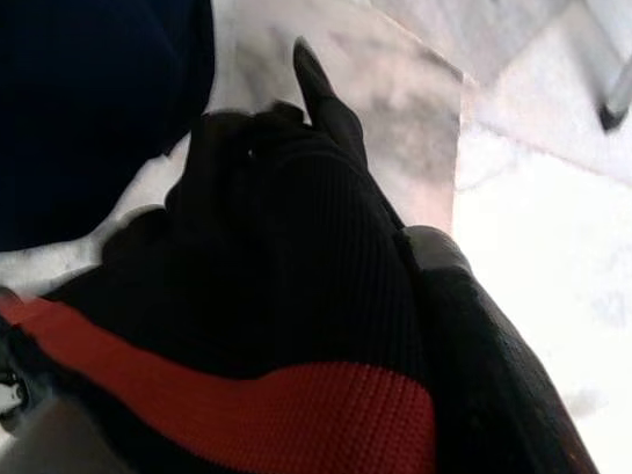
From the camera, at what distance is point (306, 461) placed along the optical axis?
54 mm

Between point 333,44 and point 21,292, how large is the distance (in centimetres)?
52.0

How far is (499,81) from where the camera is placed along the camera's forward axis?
64.1 centimetres

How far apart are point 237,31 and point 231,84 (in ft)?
0.22

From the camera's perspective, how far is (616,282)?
26.67 inches

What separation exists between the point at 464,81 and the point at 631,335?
0.44 m

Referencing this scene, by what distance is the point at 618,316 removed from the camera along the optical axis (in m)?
0.68

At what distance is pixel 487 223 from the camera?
2.138ft

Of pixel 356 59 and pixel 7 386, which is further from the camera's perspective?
pixel 356 59

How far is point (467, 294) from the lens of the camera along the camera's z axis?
65mm

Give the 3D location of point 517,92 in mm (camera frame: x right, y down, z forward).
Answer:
(277, -199, 644)

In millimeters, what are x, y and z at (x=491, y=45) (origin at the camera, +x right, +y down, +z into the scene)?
(239, -260, 637)

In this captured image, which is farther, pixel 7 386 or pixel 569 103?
pixel 569 103

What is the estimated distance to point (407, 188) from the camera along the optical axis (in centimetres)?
63.8

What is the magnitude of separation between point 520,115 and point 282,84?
1.077 feet

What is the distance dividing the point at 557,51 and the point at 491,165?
0.600ft

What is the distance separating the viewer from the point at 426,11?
62.6cm

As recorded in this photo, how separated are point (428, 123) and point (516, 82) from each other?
0.448ft

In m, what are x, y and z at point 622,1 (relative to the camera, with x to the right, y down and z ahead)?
(0.426, -0.328, 0.651)

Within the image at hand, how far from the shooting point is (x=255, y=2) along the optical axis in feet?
1.99
